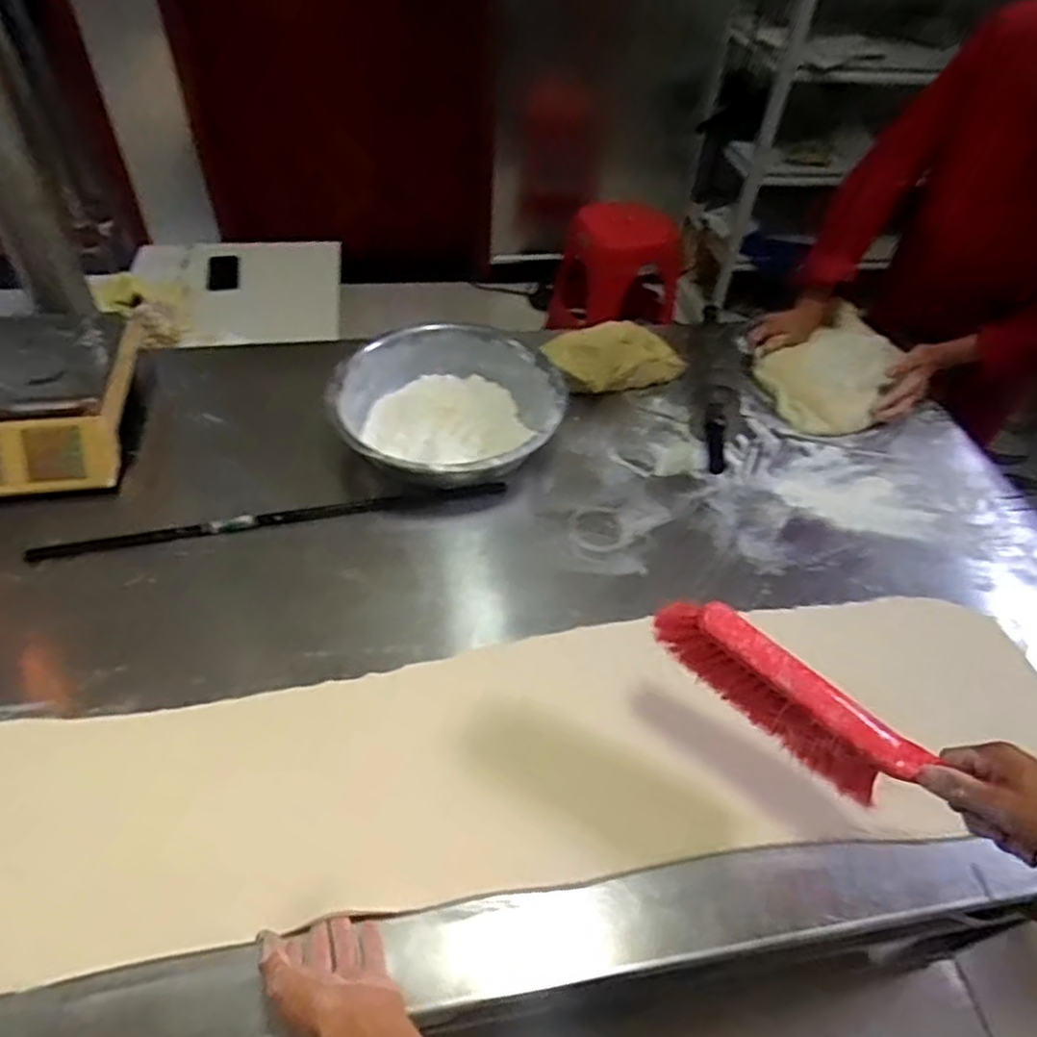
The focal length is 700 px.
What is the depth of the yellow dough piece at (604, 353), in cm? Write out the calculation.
Opposite edges: (551, 362), (671, 347)
Physical size ≈ 21.5 cm
Size in the image = √((671 - 551)² + (362 - 347)²) = 121 px
Depth = focal length × physical size / size in the image = 700 × 21.5 / 121 = 124.4 cm
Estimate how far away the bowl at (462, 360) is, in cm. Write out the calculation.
Opposite edges: (325, 402), (568, 402)
Physical size ≈ 38.0 cm
Size in the image = 568 - 325 = 243 px
Depth = focal length × physical size / size in the image = 700 × 38.0 / 243 = 109.5 cm
